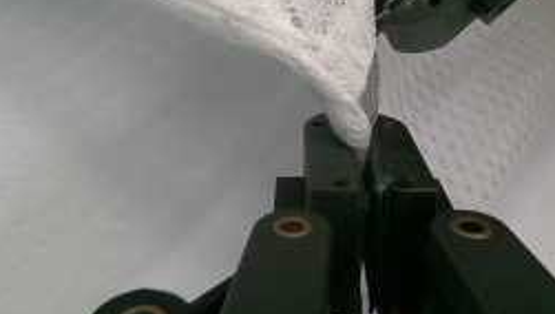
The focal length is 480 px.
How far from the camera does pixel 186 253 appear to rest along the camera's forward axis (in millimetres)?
119

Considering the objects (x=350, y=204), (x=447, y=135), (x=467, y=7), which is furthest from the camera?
(x=447, y=135)

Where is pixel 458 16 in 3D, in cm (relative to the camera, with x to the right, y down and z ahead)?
(3.9, -3.0, 9.9)

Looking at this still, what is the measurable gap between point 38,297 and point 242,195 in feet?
0.169

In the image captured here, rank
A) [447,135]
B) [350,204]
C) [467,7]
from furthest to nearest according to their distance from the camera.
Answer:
1. [447,135]
2. [467,7]
3. [350,204]

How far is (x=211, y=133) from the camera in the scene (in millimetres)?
129

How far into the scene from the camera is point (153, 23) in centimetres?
13.2

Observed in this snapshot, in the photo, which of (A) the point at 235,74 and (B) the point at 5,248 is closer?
(B) the point at 5,248

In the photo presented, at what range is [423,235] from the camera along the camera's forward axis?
74 millimetres

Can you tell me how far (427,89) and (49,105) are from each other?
0.113m

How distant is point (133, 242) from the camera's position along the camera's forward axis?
0.380 feet

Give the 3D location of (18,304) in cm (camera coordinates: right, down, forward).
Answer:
(-5.5, 3.1, 10.5)

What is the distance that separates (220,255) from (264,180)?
23mm

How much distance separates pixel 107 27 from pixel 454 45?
0.375ft

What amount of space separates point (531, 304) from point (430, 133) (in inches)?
4.12

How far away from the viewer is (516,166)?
162mm

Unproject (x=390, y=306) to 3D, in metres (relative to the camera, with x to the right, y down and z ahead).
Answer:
(0.018, 0.024, 0.077)

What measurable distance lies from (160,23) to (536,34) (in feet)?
0.470

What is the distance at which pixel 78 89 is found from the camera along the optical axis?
12.1 centimetres

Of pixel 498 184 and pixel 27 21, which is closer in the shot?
pixel 27 21

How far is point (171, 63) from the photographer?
0.429 feet

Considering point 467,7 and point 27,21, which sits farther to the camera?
point 27,21

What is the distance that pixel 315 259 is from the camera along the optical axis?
0.208ft
